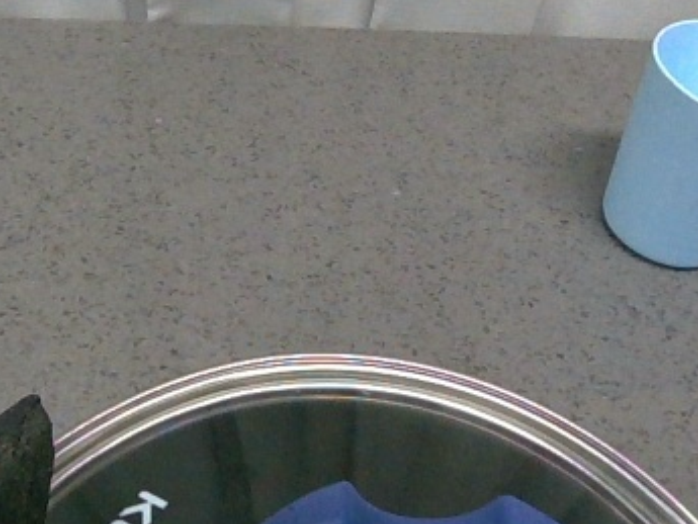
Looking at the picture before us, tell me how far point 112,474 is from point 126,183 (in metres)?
0.214

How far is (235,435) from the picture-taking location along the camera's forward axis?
0.551 feet

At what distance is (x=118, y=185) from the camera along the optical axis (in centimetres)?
34.3

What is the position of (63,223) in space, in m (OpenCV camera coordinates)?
(-0.116, -0.016, 0.322)

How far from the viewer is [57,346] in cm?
27.8

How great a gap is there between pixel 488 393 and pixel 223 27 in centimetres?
32.8

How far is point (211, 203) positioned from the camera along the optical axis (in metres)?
0.343

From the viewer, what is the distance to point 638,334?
1.067 ft

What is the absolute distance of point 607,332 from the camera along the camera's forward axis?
324mm

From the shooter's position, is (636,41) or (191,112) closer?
(191,112)

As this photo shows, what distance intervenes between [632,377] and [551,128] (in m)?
0.156

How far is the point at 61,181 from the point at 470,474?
23.6 cm

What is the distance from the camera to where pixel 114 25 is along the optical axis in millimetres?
431

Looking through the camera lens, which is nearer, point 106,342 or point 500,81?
point 106,342

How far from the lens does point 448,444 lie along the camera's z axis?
17.3 cm

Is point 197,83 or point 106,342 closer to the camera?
point 106,342

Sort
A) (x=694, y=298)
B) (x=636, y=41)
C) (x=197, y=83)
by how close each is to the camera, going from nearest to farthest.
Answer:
(x=694, y=298) → (x=197, y=83) → (x=636, y=41)

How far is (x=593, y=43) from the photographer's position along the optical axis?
1.594 ft

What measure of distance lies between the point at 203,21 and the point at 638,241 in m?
0.256

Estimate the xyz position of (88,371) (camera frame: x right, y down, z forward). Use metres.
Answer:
(-0.090, 0.037, 0.272)

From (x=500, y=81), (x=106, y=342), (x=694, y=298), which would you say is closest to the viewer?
(x=106, y=342)

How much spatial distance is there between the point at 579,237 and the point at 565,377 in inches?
3.24

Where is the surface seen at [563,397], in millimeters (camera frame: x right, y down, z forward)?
(78, 49, 296)
